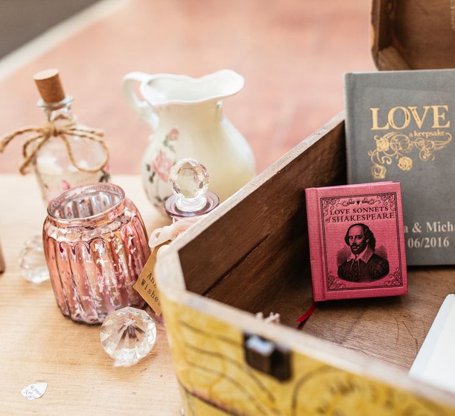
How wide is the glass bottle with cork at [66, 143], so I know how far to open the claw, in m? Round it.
It's about 0.06 m across.
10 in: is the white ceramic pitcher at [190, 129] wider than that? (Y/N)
N.
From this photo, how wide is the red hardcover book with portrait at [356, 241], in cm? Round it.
Something like 7 cm.
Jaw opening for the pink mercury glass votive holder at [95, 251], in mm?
About 77 mm across.
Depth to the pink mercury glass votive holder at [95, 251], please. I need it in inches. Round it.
I'd estimate 26 in.
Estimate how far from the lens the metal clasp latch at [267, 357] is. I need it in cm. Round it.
Depth: 49 cm.
